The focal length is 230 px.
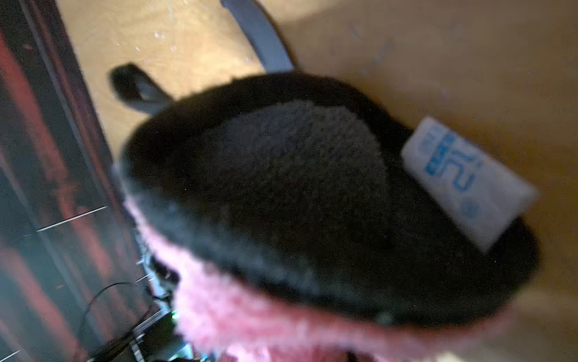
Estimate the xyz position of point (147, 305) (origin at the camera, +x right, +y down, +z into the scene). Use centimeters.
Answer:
(-42.8, 35.1, 73.8)

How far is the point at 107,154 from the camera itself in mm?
568

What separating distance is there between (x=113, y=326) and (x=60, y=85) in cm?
59.1

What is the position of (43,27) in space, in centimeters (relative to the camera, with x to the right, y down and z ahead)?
(-46.2, -26.8, 45.0)

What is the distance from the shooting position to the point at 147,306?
740 millimetres

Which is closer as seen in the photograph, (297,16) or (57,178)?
(297,16)

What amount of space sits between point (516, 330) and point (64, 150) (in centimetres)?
71.2

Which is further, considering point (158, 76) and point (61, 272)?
point (61, 272)

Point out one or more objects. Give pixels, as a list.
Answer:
- rag [268,320]

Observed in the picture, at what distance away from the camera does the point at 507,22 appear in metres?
0.044

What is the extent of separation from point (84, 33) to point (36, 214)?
0.403 metres

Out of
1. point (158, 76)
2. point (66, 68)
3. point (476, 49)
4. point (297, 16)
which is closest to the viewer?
point (476, 49)

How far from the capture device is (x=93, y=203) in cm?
57.4

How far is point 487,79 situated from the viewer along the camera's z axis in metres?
0.049

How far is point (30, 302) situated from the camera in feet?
1.768

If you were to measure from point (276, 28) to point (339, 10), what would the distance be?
2.8cm

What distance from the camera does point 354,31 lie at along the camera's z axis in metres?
0.066

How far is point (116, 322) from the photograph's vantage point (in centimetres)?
68.4
